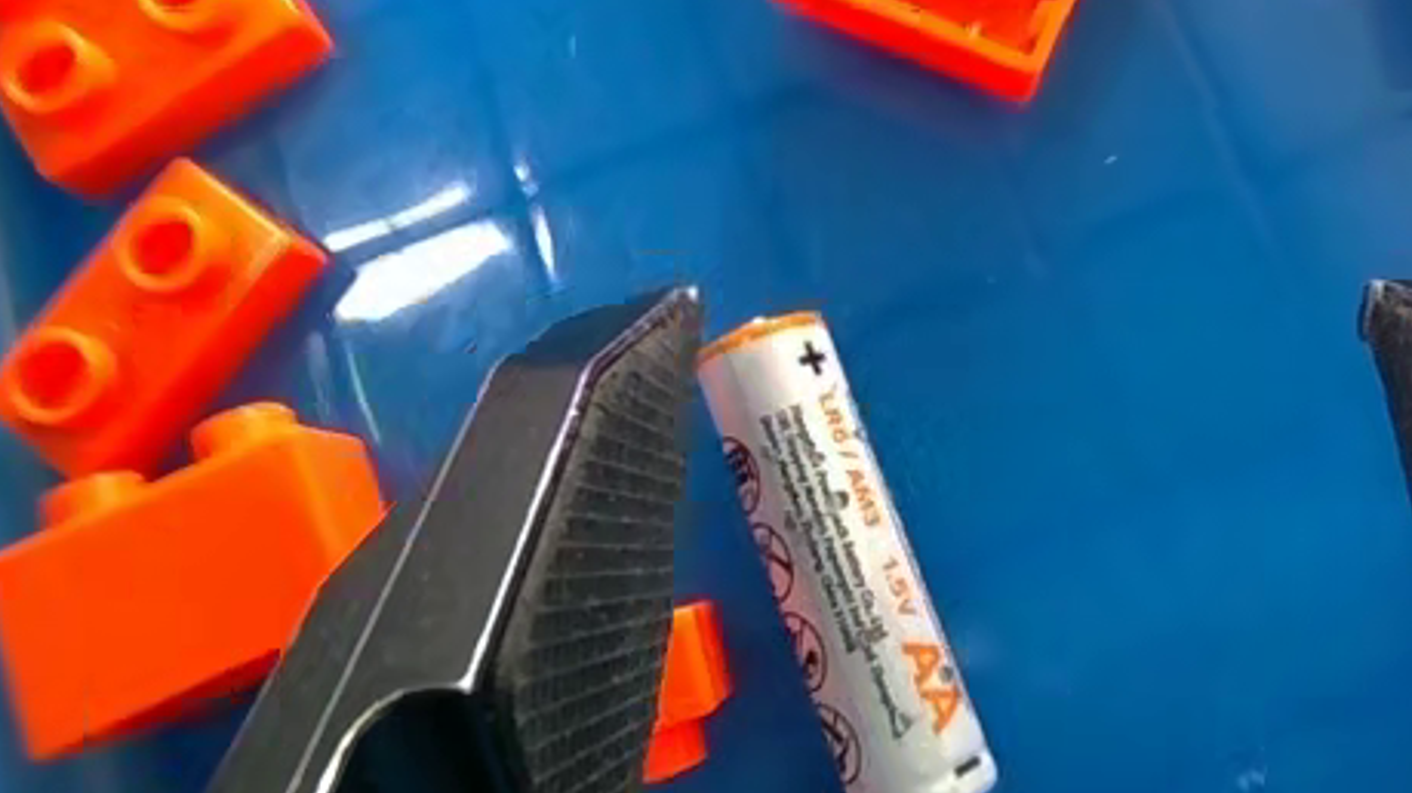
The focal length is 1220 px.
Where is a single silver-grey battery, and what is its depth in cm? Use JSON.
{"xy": [841, 579], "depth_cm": 11.4}
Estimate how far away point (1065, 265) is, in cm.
13.4
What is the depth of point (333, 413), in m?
0.132
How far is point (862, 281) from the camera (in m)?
0.135
